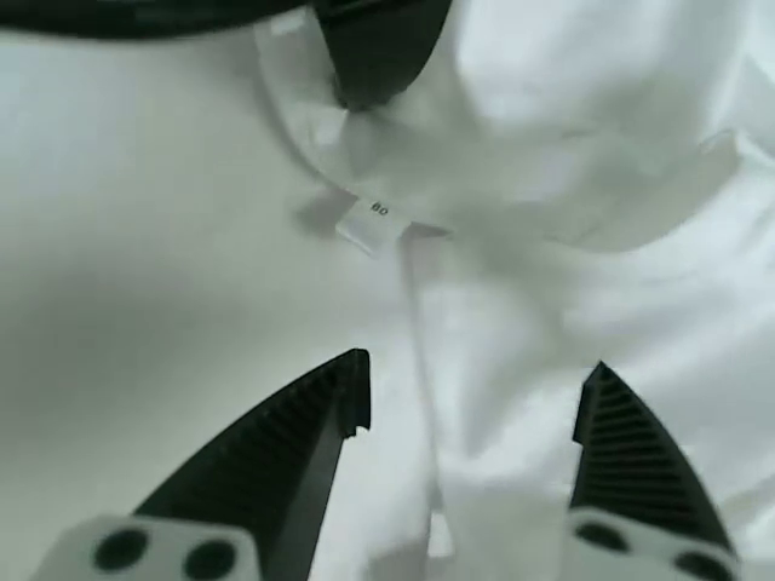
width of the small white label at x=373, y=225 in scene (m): 0.016
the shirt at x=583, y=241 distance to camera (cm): 16.0
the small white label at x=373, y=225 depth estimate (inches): 6.0
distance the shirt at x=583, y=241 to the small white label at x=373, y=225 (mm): 62
